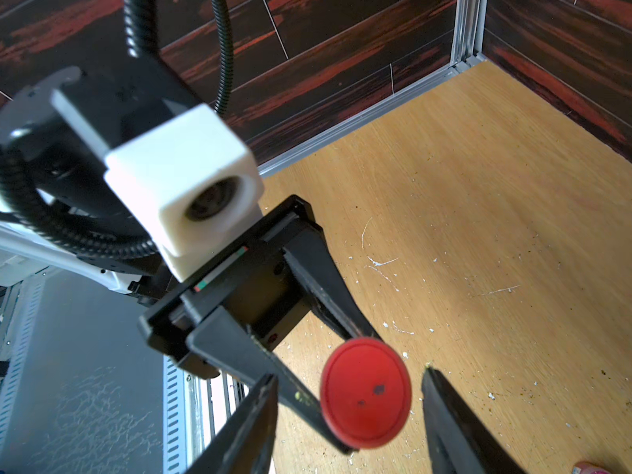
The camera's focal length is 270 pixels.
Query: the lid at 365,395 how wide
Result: 3.3 cm
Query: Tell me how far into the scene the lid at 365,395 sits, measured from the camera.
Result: 9.4 cm
